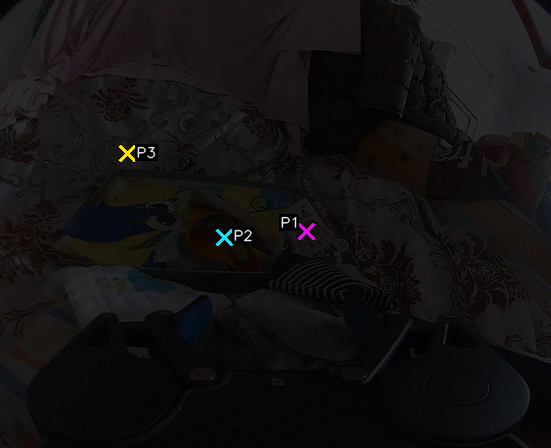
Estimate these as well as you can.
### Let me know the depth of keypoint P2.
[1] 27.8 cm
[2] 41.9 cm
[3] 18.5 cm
[1]

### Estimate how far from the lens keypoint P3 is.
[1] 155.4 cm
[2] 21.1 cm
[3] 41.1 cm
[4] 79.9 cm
[3]

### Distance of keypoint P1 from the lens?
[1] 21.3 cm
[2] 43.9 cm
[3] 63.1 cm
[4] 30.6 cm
[4]

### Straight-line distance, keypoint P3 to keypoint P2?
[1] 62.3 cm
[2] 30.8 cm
[2]

